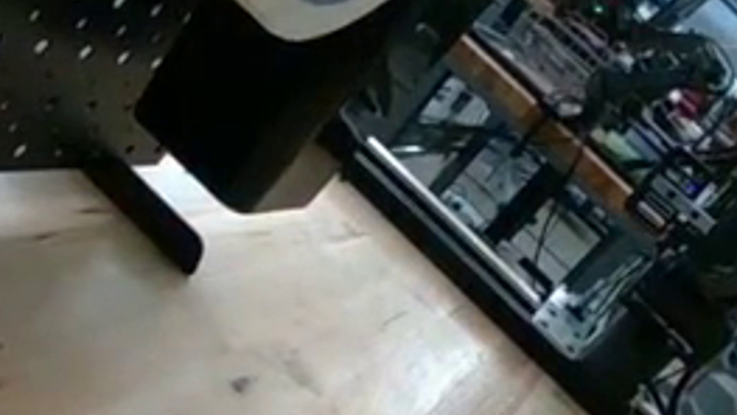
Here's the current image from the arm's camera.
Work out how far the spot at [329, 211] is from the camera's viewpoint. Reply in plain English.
27.5in, roughly.
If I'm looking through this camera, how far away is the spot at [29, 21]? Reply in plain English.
The depth is 13.7in.
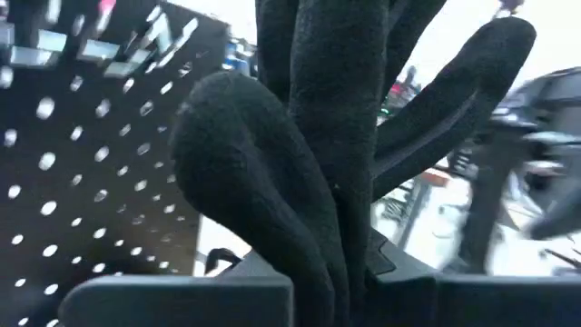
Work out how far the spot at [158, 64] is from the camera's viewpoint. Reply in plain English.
6.7in, roughly.
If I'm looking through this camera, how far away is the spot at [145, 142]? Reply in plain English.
The depth is 7.1in.
